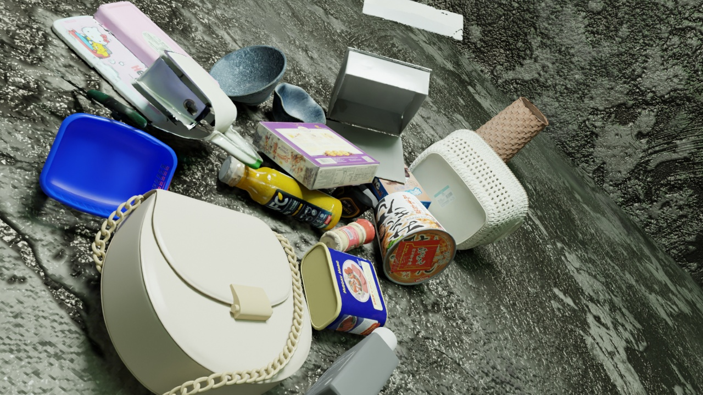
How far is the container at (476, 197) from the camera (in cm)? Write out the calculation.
Edge pixels: (435, 142), (504, 237)
Physical size ≈ 24.3 cm
Size in the image = √((504 - 435)² + (237 - 142)²) = 117 px
Focal length ≈ 500 px
Depth = focal length · physical size / size in the image = 500 · 24.3 / 117 = 103.8 cm
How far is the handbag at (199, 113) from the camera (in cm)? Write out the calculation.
Edge pixels: (151, 65), (259, 167)
Physical size ≈ 19.1 cm
Size in the image = √((259 - 151)² + (167 - 65)²) = 149 px
Depth = focal length · physical size / size in the image = 500 · 19.1 / 149 = 64.1 cm
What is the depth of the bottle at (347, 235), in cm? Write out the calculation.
Edge pixels: (320, 241), (370, 222)
Physical size ≈ 8.4 cm
Size in the image = √((370 - 320)² + (241 - 222)²) = 53 px
Depth = focal length · physical size / size in the image = 500 · 8.4 / 53 = 79.2 cm
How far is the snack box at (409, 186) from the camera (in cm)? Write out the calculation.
Edge pixels: (367, 185), (430, 203)
Physical size ≈ 12.5 cm
Size in the image = √((430 - 367)² + (203 - 185)²) = 66 px
Depth = focal length · physical size / size in the image = 500 · 12.5 / 66 = 94.7 cm
